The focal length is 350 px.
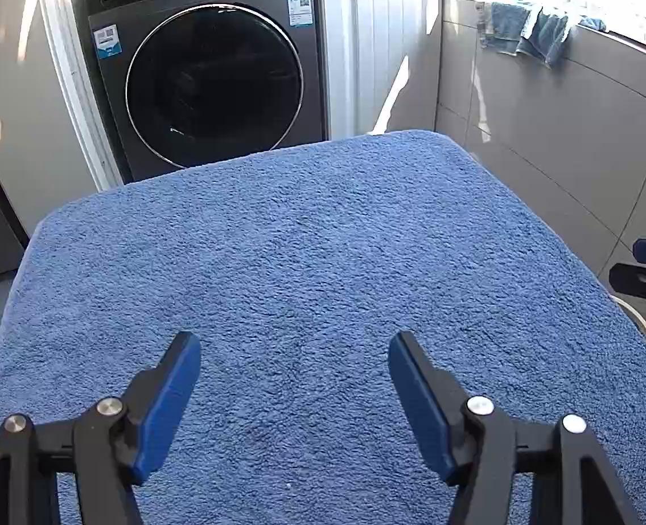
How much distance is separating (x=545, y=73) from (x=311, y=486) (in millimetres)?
903

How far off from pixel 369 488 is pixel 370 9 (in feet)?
3.530

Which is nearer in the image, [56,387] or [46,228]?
[56,387]

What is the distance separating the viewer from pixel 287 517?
15.7cm

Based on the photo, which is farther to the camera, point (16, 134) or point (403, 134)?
point (16, 134)

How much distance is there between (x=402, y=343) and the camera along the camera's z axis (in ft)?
0.350

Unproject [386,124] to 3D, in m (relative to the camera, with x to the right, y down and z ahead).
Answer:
(0.220, -0.459, 1.098)

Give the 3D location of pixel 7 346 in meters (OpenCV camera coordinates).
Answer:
(-0.297, 0.087, 0.225)

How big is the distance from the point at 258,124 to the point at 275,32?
0.267 metres

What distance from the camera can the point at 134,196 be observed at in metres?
0.388

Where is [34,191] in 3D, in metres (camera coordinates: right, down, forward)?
(-0.830, -0.196, 0.741)

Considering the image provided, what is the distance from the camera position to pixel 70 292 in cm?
27.8

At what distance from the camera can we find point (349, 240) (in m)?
0.321

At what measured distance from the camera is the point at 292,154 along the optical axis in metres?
0.439

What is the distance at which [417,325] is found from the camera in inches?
9.88

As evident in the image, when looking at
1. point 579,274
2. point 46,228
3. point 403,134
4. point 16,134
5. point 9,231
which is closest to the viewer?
point 579,274

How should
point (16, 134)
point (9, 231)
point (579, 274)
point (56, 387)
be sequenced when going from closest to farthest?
1. point (56, 387)
2. point (579, 274)
3. point (16, 134)
4. point (9, 231)

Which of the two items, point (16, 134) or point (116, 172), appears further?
point (116, 172)

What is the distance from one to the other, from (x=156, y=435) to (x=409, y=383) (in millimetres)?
70

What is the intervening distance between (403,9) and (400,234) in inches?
35.69

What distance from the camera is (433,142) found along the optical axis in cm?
45.8

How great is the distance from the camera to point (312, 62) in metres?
0.855

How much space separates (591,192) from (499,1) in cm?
53.5
